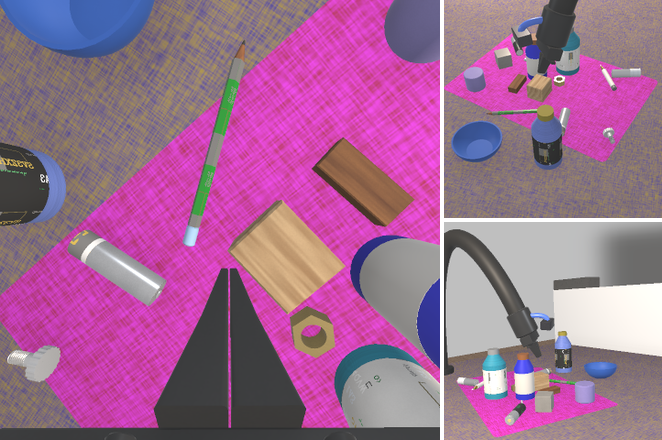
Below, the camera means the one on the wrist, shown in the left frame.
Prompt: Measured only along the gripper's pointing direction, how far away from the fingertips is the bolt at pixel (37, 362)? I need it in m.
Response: 0.04 m

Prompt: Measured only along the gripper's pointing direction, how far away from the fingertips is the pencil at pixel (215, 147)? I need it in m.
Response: 0.10 m

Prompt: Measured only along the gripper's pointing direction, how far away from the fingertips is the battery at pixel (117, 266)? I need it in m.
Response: 0.06 m

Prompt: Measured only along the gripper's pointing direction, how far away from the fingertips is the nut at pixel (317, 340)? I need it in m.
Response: 0.04 m

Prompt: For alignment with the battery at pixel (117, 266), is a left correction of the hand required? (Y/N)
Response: Y

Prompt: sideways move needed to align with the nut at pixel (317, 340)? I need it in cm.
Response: right by 6 cm

